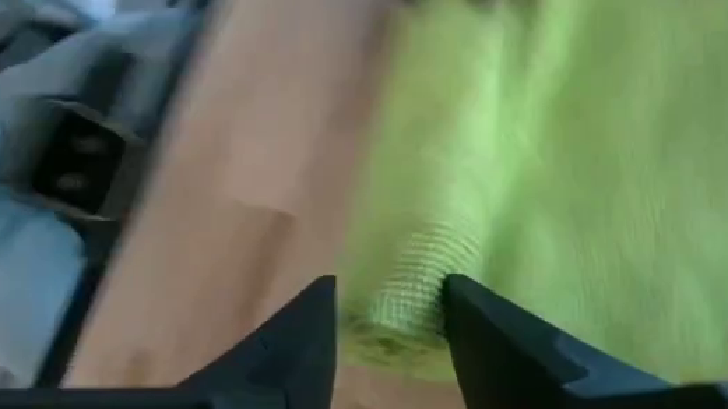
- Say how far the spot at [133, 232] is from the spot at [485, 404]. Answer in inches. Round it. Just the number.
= 7
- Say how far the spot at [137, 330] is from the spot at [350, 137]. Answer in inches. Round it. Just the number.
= 5
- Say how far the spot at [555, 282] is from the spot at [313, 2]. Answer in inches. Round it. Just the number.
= 7
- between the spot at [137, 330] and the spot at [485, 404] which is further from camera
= spot at [137, 330]
